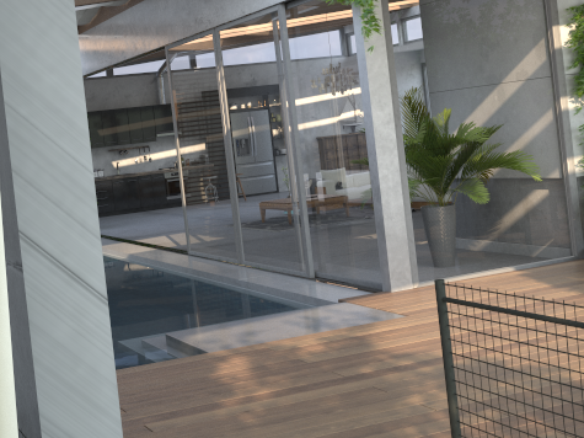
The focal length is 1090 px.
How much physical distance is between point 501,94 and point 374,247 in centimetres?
179

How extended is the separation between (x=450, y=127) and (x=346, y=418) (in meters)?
4.57

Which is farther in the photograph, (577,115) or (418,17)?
(577,115)

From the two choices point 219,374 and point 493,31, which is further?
point 493,31

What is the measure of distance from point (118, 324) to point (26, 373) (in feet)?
23.4

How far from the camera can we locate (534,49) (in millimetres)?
10032

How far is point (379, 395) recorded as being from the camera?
6.05 meters

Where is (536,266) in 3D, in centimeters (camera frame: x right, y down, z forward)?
(218, 41, 1006)

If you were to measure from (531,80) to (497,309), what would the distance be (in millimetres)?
6772

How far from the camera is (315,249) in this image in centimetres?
1090

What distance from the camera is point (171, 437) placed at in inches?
220

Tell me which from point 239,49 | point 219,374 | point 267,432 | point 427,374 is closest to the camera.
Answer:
point 267,432

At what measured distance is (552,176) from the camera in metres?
10.2

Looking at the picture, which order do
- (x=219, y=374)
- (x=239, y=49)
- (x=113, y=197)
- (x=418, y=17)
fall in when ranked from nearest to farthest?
(x=219, y=374), (x=418, y=17), (x=239, y=49), (x=113, y=197)

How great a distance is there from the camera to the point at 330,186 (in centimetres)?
1041

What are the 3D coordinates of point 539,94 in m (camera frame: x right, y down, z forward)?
(2.23, -1.14, 10.07)

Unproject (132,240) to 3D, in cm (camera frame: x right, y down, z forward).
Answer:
(-250, 34, 1695)

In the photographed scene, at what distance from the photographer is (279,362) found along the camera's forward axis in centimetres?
710

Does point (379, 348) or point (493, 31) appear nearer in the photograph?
point (379, 348)

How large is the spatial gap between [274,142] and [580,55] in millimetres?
3099

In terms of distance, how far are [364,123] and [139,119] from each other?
14.9m

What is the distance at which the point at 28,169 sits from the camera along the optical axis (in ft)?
5.82

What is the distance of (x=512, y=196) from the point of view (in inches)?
393
